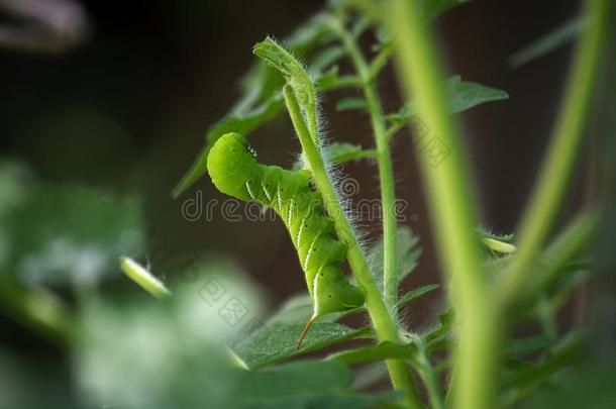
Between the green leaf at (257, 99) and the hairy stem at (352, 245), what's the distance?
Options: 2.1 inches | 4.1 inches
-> 4.1 inches
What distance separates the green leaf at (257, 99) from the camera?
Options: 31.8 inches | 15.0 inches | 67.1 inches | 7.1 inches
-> 15.0 inches
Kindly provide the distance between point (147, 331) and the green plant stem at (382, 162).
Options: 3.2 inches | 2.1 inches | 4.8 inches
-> 4.8 inches
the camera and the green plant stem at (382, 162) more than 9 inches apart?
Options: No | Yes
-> Yes
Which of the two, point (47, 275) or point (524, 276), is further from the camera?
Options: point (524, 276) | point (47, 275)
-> point (47, 275)
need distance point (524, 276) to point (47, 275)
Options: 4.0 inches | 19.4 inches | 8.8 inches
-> 4.0 inches
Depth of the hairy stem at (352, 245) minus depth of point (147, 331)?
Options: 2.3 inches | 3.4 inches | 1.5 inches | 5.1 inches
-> 3.4 inches
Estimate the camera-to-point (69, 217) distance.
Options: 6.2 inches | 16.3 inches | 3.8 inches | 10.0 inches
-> 10.0 inches
